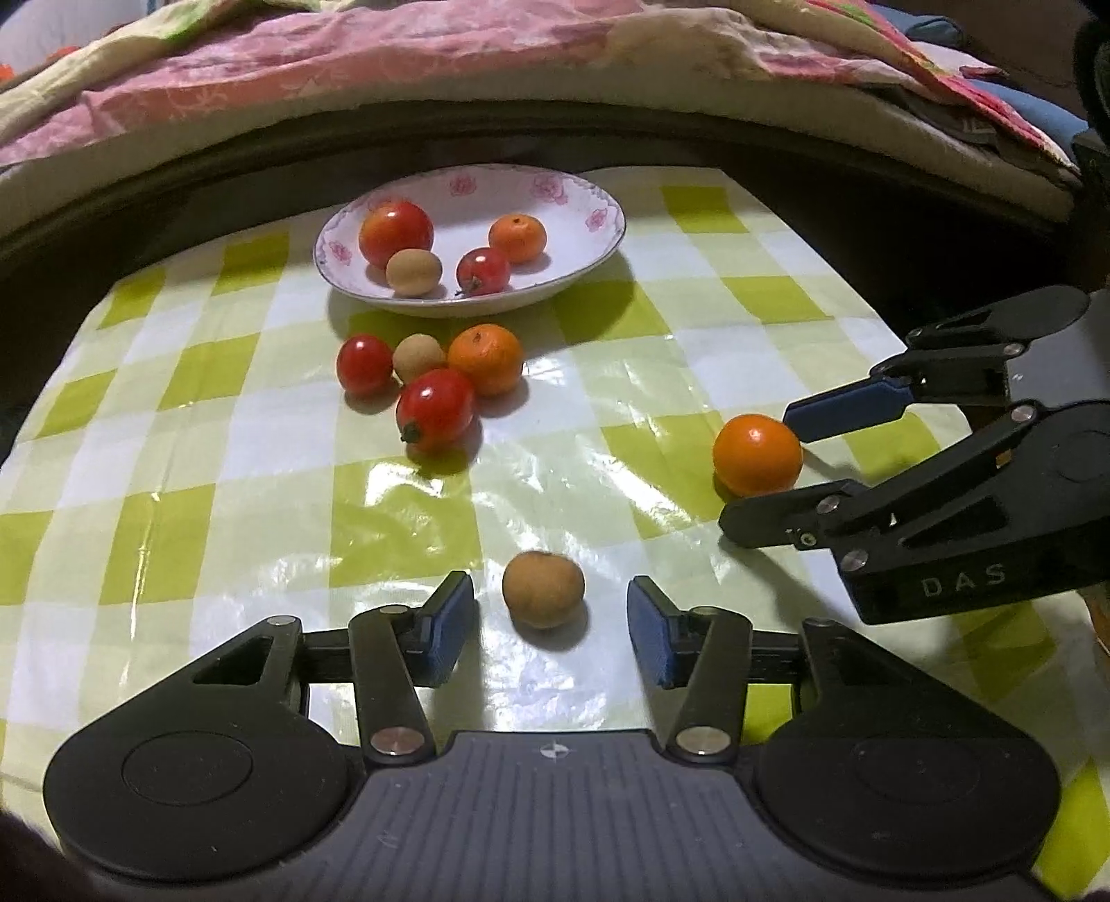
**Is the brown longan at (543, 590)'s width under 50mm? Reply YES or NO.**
YES

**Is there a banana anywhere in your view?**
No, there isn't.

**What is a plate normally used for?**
It is normally used for holding or serving food.

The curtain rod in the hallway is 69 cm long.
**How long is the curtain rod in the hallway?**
69 cm

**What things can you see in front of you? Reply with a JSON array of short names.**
["plate", "small red fruits", "small orange fruits", "small round brown fruits", "checked tablecloth", "robot grippers", "bedding"]

